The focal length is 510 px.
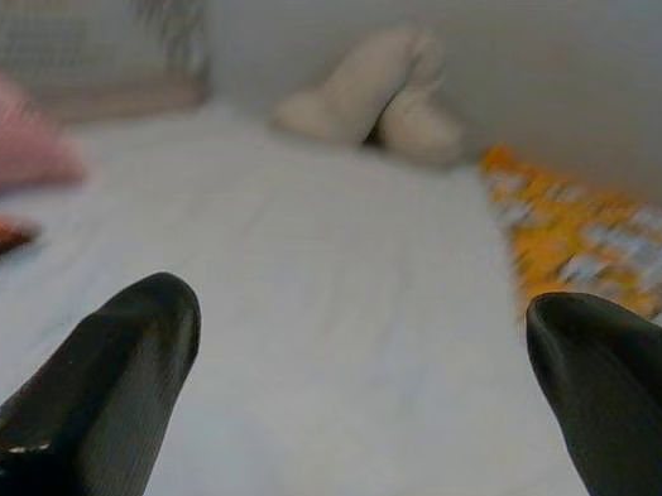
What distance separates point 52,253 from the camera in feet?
1.667

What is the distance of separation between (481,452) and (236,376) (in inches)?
7.61

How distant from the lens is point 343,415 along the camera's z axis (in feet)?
1.259

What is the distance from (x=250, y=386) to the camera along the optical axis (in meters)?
0.393

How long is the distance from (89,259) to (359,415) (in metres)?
0.316

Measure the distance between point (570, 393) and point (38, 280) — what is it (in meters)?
0.480

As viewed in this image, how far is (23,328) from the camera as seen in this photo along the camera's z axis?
1.306 feet

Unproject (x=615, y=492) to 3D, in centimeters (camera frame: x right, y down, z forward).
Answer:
(4.2, 3.6, 7.5)

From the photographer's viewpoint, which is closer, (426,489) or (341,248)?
(426,489)

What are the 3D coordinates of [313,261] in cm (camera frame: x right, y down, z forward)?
(-2.1, 1.8, 61.9)

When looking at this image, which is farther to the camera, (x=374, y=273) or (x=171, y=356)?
(x=374, y=273)

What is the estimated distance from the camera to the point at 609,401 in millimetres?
75

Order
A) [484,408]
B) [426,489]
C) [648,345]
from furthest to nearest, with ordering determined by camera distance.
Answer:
[484,408] → [426,489] → [648,345]

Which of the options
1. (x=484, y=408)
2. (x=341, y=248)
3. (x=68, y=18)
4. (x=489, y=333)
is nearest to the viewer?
(x=484, y=408)

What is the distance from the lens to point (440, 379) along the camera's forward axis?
0.449m

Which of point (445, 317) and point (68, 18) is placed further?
point (68, 18)

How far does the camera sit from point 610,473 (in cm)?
7.6

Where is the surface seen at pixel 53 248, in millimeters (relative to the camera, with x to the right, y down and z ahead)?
(-283, 0, 520)

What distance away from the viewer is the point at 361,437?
368mm

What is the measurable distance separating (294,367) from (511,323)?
0.271 metres

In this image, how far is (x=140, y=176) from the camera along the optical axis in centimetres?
80.3

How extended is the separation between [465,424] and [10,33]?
3.025ft
